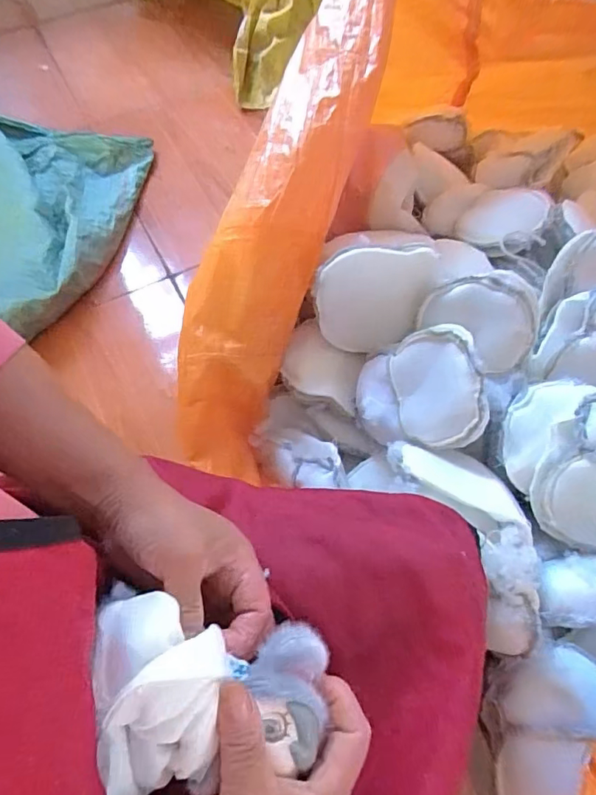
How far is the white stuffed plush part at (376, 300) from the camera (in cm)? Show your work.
Endpoints: (314, 281), (436, 281)
True size ≈ 15.8 cm
Size in the image = 436 − 314 = 122 px
Focal length ≈ 520 px
Depth = focal length × true size / size in the image = 520 × 15.8 / 122 = 67.3 cm
